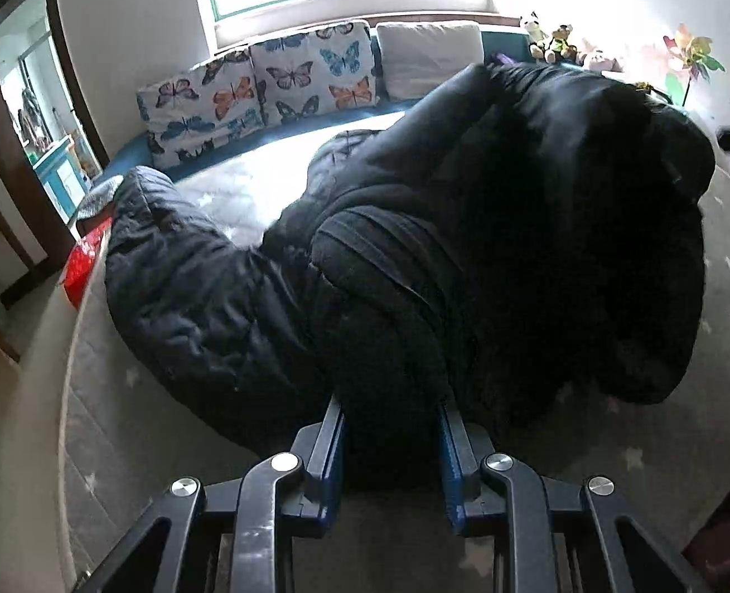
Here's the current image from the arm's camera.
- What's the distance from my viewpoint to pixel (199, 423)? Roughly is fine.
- 229 millimeters
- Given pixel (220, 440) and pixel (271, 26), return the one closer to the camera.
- Pixel (220, 440)
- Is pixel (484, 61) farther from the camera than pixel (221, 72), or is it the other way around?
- Pixel (484, 61)
